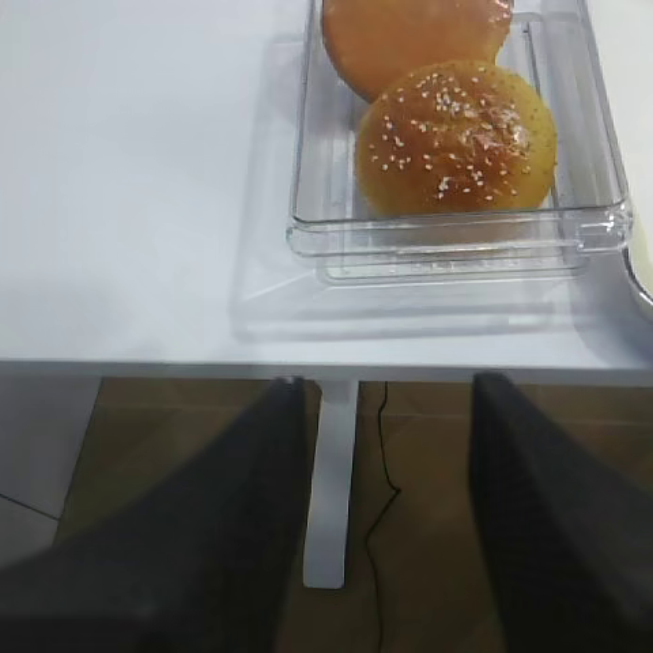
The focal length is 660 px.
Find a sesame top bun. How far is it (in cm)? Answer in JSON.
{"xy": [457, 139], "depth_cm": 29.3}
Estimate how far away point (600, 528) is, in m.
0.069
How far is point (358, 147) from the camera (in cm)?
31.2
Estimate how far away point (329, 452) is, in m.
1.166
